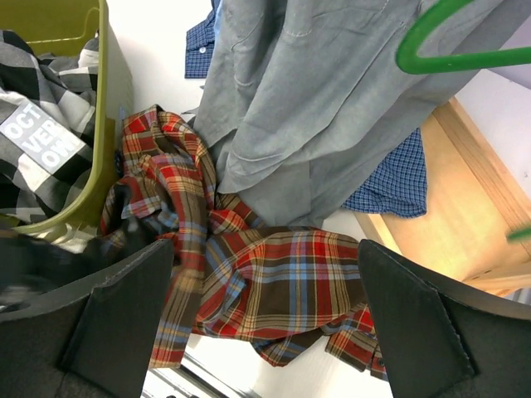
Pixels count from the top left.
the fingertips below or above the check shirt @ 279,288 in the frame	above
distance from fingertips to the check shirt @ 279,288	27.1 cm
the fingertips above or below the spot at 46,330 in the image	above
